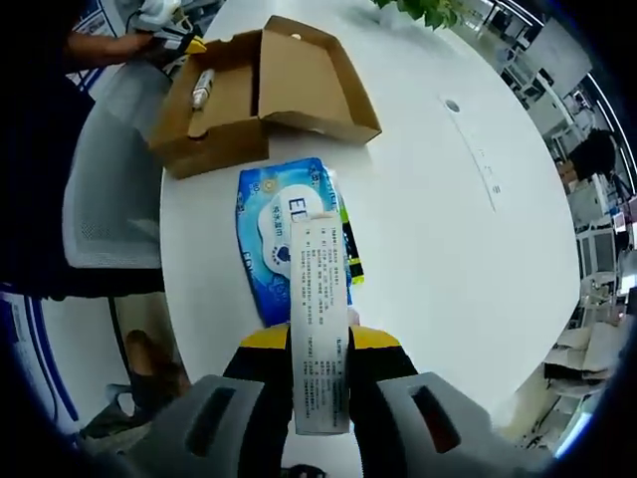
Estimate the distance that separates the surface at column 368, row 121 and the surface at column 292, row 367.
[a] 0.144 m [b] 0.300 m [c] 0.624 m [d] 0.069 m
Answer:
[b]
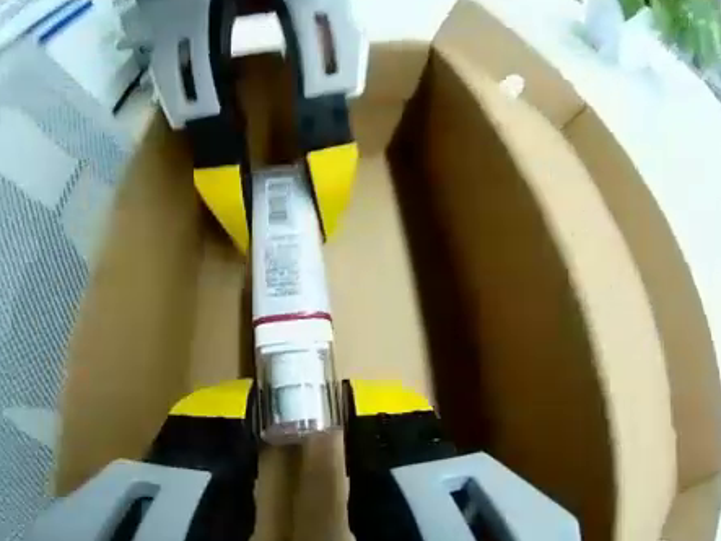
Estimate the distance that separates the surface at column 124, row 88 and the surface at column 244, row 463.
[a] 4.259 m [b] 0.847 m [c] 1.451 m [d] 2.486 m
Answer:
[d]
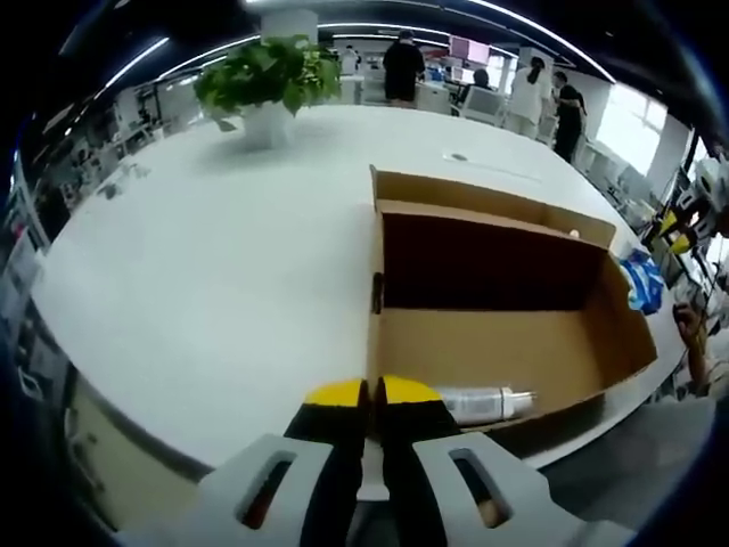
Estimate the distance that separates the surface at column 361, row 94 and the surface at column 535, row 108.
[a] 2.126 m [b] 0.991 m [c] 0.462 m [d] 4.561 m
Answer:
[a]
